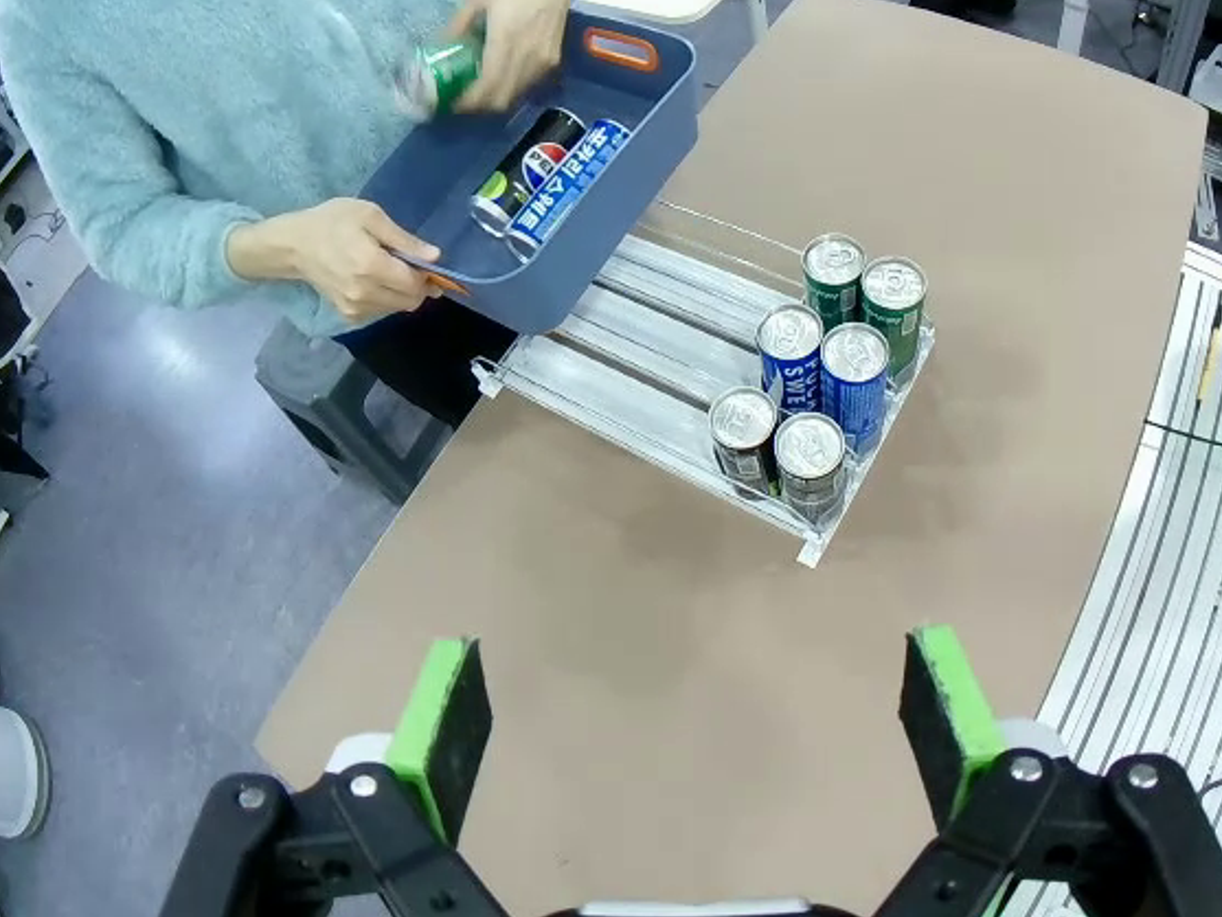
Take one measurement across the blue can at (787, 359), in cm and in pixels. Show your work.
Physical span ≈ 4.3 cm
Edge pixels: (762, 359), (819, 359)
Span in the image = 819 − 762 = 57 px
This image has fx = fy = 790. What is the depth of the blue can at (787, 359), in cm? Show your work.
Depth = focal length × physical span ÷ span in the image = 790 × 4.3 ÷ 57 = 59.6 cm
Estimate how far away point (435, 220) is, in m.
0.690
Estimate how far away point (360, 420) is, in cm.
152.3
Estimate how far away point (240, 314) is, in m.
2.127
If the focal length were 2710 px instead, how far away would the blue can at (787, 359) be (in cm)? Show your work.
Depth = focal length × physical span ÷ span in the image = 2710 × 4.3 ÷ 57 = 204.4 cm
